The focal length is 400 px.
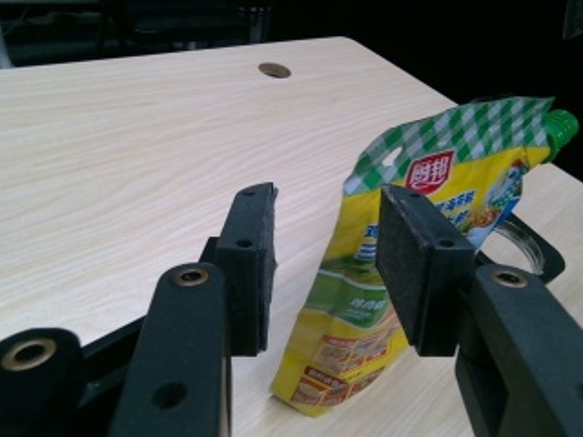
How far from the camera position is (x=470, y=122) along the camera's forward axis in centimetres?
13.9

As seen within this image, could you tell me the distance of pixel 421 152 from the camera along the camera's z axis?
0.123 m

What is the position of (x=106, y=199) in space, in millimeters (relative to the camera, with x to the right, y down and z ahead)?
(-158, -16, 341)

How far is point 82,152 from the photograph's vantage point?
0.376 metres

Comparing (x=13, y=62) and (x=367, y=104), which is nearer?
(x=367, y=104)

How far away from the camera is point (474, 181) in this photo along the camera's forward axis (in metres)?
0.158

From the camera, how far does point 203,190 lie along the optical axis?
14.72 inches

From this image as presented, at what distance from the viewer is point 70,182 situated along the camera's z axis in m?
0.345

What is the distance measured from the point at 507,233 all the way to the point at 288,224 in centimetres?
18.3

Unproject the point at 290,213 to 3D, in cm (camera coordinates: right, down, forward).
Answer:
(-0.1, -0.4, 37.7)

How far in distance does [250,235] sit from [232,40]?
4.500 feet

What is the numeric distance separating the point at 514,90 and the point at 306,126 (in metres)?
0.871

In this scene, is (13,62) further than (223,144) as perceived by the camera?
Yes

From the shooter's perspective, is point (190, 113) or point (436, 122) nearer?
point (436, 122)

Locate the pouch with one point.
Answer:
(425, 182)

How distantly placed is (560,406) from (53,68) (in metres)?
0.559

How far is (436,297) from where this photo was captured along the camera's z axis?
0.079 meters

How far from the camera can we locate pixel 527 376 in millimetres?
52
